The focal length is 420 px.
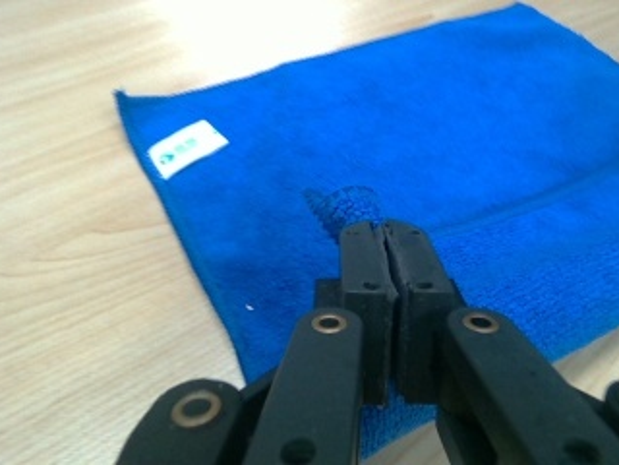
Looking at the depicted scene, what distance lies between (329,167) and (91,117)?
127mm

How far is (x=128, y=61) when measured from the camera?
9.88 inches

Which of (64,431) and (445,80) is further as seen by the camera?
(445,80)

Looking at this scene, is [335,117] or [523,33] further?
[523,33]

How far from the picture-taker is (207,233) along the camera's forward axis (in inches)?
7.08

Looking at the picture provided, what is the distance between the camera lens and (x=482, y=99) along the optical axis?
237mm

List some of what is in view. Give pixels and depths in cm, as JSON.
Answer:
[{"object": "white sewn label", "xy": [188, 148], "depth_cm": 21.0}]

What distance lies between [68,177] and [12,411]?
10.3cm

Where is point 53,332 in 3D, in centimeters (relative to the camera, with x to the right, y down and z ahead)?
(-9.2, 3.6, 15.6)

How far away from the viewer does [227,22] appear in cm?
27.9

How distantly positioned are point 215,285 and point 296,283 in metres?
0.032

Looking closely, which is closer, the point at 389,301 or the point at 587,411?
the point at 587,411

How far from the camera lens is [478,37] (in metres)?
0.275

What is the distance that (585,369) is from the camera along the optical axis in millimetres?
149

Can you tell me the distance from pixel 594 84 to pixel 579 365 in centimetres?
18.9

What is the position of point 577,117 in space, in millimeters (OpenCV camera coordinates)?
(154, -66, 230)

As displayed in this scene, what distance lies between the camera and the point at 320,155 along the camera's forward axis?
207mm

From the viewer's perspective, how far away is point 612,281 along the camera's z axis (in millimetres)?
150
